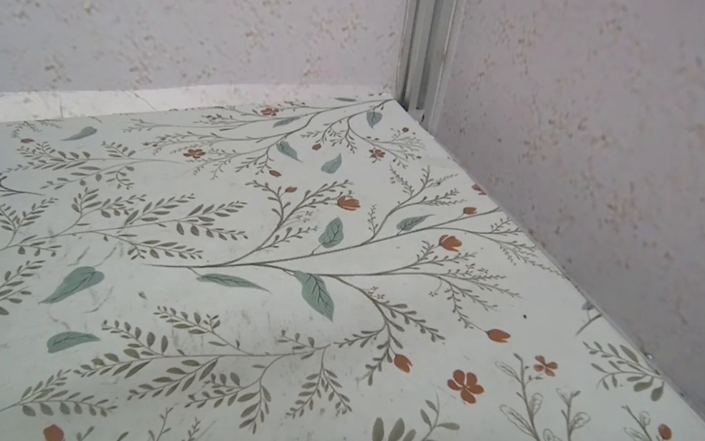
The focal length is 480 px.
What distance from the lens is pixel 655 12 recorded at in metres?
0.30

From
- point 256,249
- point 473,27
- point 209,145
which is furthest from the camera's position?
point 473,27

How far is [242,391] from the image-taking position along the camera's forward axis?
0.21 metres

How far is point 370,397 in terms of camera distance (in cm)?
21.4

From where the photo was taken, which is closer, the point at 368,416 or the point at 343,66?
the point at 368,416

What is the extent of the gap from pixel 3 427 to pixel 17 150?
9.10 inches

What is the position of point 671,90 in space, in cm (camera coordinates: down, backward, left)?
(-6.8, -28.9, -18.2)

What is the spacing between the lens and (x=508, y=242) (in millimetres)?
315

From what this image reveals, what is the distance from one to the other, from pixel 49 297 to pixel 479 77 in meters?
0.38

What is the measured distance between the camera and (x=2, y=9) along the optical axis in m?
0.38

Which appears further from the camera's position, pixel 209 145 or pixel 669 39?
pixel 209 145

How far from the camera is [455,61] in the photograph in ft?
1.58

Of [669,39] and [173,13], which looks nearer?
[669,39]

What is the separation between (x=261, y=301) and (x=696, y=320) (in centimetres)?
25.0

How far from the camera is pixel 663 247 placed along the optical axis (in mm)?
298

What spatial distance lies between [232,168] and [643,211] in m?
0.28

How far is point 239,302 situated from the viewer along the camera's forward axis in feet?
0.83

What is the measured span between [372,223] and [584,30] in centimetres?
18.9

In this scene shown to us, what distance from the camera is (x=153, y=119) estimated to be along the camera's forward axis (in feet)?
1.33

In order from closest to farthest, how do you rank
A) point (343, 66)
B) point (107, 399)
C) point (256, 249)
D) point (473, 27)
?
1. point (107, 399)
2. point (256, 249)
3. point (473, 27)
4. point (343, 66)

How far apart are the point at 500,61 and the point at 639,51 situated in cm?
13.0

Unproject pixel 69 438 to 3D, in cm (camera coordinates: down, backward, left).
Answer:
(8.4, -18.5, 11.6)

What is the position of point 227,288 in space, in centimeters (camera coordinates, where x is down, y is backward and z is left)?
(3.6, -26.0, 6.9)
